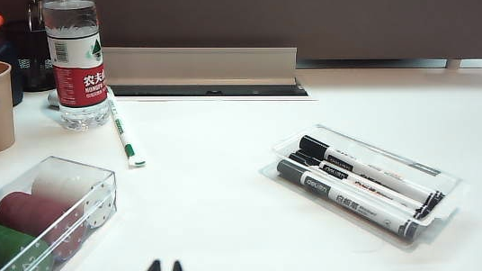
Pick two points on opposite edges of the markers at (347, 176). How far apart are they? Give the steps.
Physical span ≈ 13.5 cm
Endpoints: (295, 152), (426, 214)
Apparent span = sqrt((426 - 295)^2 + (214 - 152)^2) = 145 px
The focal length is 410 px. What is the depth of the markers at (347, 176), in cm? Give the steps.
Distance = focal length * physical span / apparent span = 410 * 13.5 / 145 = 38.2 cm
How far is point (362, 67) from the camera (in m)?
0.78
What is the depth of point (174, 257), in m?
0.33
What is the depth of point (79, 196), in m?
0.34
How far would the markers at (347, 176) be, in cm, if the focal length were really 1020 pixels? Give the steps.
Distance = focal length * physical span / apparent span = 1020 * 13.5 / 145 = 95.0 cm
